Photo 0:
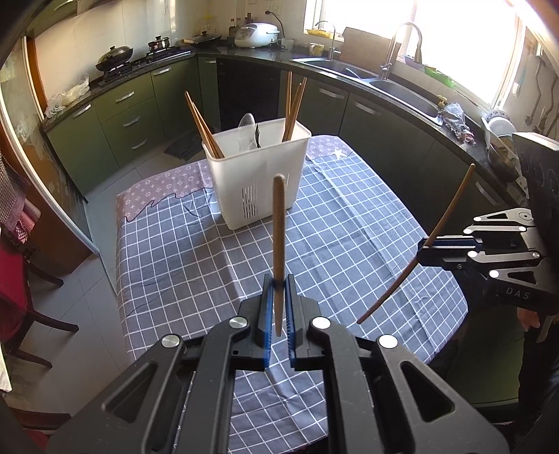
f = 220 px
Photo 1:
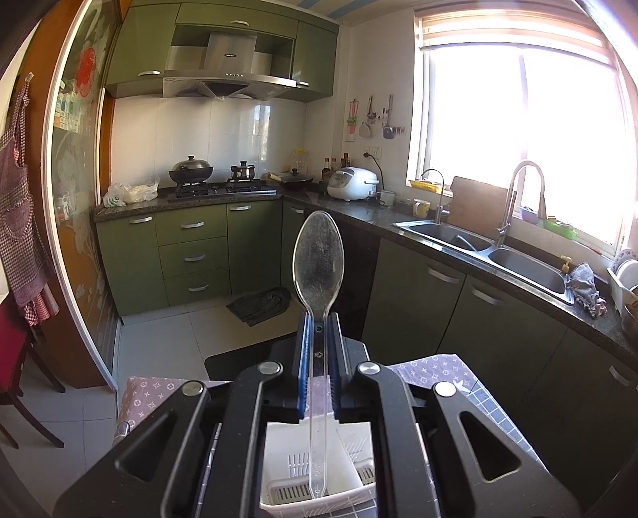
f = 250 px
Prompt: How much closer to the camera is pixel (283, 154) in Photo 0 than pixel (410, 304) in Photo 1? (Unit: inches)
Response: 24.5 inches

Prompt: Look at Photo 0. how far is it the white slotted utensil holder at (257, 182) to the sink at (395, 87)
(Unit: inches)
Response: 43.9 inches

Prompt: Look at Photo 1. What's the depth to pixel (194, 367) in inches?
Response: 44.2 inches

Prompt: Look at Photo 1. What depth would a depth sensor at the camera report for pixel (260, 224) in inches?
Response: 63.1 inches

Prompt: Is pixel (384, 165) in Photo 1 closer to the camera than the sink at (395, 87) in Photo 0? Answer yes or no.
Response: No

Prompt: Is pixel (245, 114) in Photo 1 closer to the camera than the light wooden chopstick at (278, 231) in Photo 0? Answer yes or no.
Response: No

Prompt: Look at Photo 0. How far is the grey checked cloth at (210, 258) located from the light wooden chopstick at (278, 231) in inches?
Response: 10.0 inches

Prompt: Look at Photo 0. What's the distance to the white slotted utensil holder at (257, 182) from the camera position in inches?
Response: 11.6 inches

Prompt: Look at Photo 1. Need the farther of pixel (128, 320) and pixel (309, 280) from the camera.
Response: Pixel (128, 320)

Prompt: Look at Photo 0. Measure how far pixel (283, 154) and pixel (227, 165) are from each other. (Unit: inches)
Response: 3.1 inches

